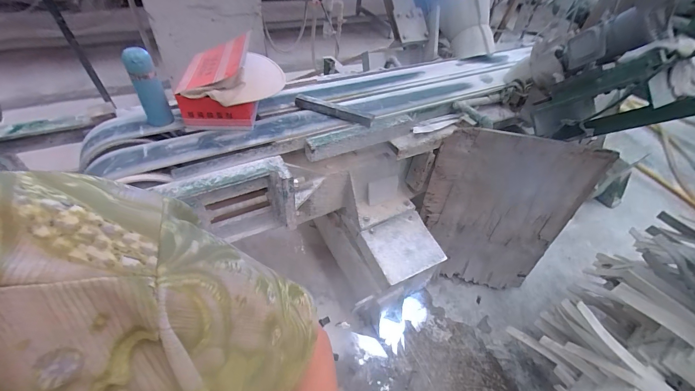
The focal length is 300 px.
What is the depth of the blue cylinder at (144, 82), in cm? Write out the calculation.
Edge pixels: (131, 46), (165, 125)
Real span: about 23.1 cm
Span in the image = sqrt((165 - 131)^2 + (125 - 46)^2) = 86 px
Depth = focal length * real span / span in the image = 300 * 23.1 / 86 = 80.6 cm
